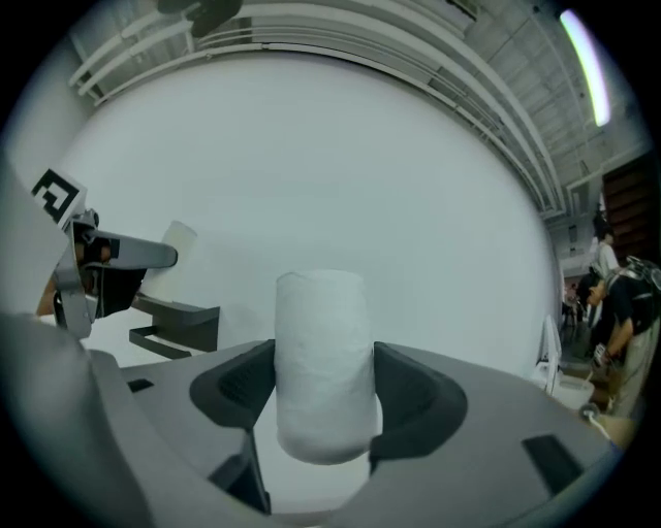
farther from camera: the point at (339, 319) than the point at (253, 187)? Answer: No.
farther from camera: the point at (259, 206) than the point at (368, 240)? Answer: No.
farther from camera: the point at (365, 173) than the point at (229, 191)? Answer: Yes.
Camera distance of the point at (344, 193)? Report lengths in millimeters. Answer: Roughly 354 mm from the viewpoint.
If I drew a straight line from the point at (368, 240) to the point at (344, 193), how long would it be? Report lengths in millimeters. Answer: roughly 128 mm
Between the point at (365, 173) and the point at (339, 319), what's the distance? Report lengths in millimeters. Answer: About 411 mm.
